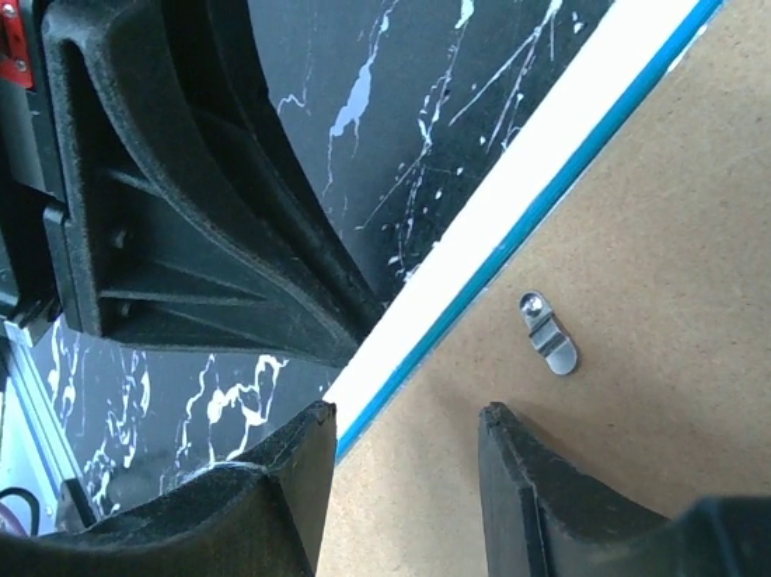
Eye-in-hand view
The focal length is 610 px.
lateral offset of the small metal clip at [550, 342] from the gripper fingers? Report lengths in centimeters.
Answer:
3.6 cm right.
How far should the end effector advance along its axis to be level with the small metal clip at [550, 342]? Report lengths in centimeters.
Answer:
1.0 cm.
